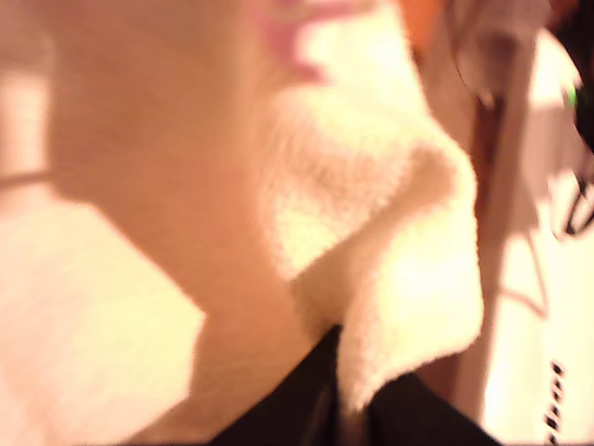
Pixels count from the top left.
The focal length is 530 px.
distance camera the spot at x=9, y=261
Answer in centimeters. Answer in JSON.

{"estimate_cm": 15.0}

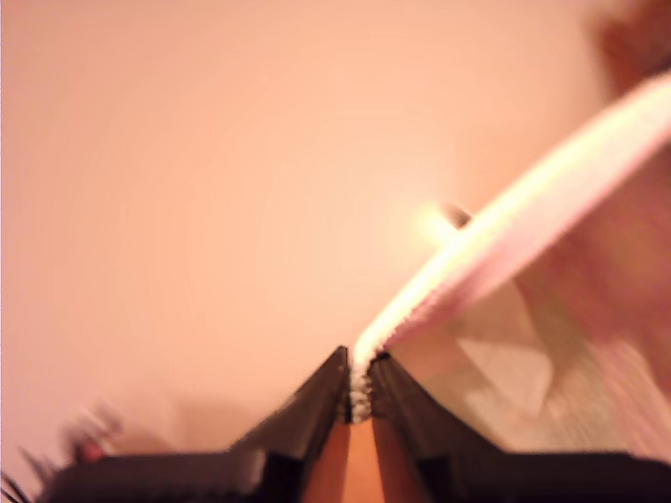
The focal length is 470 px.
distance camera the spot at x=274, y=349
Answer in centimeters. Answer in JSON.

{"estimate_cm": 67.3}

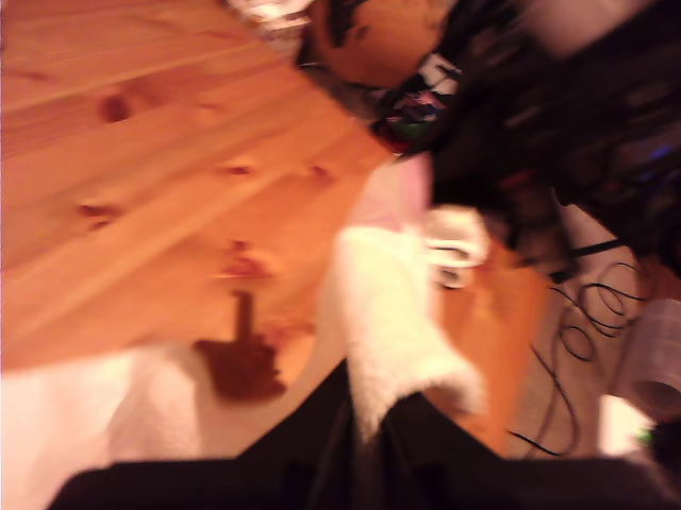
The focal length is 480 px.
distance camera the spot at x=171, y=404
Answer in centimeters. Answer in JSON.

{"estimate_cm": 34.6}

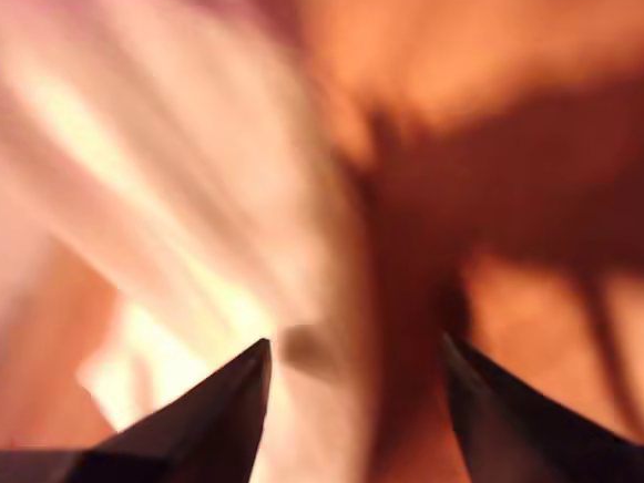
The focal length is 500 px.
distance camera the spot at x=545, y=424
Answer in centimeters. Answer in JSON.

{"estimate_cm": 8.3}

